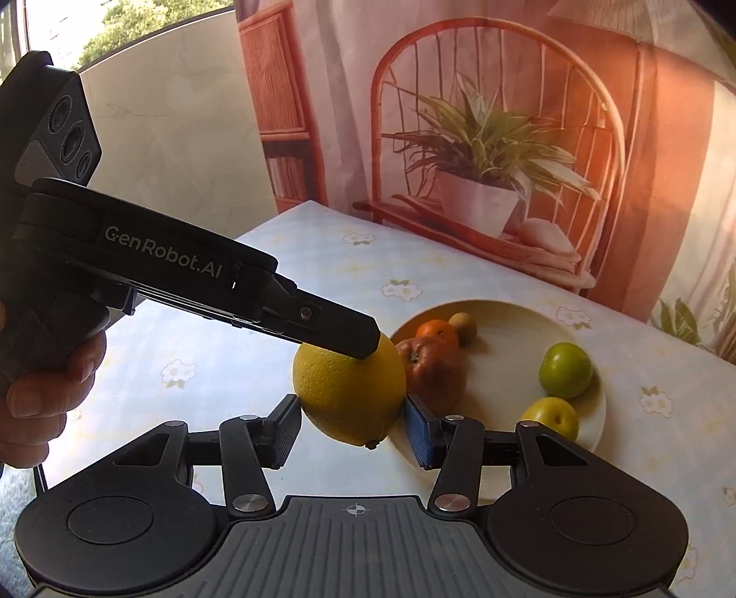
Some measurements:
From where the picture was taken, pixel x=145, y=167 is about 80.2 cm away.
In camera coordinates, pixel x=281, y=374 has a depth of 31.4 cm.
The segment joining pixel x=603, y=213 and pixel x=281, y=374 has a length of 44.7 cm.
